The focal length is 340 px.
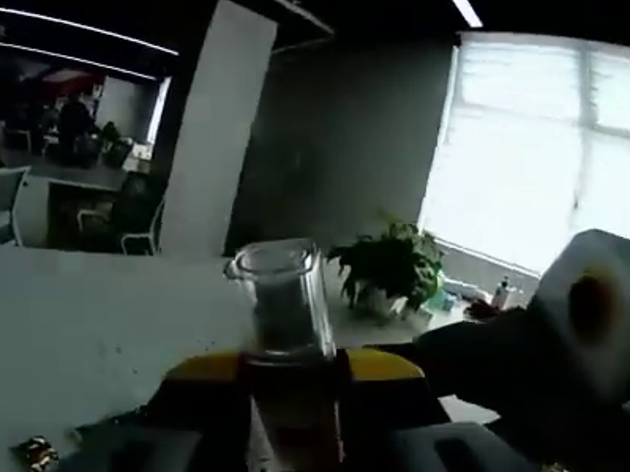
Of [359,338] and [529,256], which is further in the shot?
[529,256]

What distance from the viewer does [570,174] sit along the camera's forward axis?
5.967 ft

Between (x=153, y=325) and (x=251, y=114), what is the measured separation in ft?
8.911

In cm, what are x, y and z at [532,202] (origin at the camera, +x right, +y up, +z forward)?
(159.0, 19.2, 204.2)

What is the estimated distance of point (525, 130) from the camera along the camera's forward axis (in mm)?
2052

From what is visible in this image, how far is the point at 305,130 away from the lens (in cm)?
348.7

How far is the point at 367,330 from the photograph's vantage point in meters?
1.038

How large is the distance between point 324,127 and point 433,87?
1221 mm

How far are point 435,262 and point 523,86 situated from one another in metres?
1.875

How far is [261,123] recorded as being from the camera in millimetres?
3981

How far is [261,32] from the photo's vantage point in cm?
275.8

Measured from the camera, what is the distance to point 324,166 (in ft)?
10.856

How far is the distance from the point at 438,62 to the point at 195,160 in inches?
93.32

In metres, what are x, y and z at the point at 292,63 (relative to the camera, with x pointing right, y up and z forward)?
(-0.250, 2.089, 3.674)

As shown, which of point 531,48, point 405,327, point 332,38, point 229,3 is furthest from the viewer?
point 332,38

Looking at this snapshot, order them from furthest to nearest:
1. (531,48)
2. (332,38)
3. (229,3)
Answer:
(332,38), (229,3), (531,48)

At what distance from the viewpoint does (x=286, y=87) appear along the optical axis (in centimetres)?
372.1

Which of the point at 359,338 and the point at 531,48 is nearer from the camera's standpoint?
the point at 359,338

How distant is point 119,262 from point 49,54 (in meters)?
4.390

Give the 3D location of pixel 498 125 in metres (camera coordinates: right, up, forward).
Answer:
(1.443, 0.811, 2.208)

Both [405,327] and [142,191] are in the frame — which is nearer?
[405,327]

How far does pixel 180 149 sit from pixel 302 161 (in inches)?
51.95

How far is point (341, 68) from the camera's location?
3183 mm
